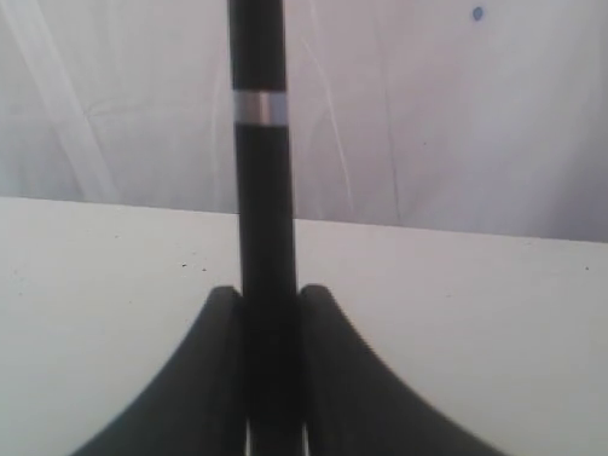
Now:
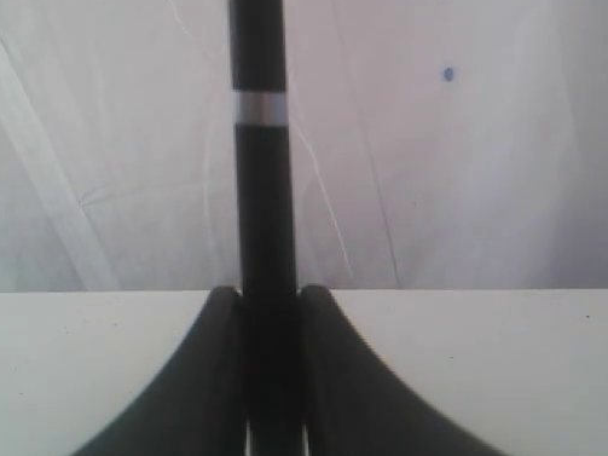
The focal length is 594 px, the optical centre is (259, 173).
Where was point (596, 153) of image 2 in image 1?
out of view
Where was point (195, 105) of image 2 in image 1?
[210, 23]
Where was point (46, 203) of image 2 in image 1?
[51, 111]
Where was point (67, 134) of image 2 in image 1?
[75, 42]
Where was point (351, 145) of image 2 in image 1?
[366, 79]
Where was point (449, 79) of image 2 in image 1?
[477, 18]
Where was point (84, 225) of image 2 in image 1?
[88, 136]
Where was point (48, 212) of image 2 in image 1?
[53, 119]
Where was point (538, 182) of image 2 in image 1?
[552, 132]
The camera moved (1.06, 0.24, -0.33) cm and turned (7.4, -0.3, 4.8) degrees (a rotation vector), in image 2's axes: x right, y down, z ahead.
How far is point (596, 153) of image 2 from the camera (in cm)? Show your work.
Match in image 1: out of view, so can't triangulate
Depth by eye ≈ 45.4 cm
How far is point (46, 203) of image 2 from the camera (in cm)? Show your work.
Match in image 1: (51, 111)
Lens distortion: small
Without the rotation = (51, 111) rotated by (-7.4, 0.3, -4.8) degrees = (54, 205)
Parallax in x = 54 − 46 = 8 px, too small to triangulate
Depth by eye ≈ 74.1 cm
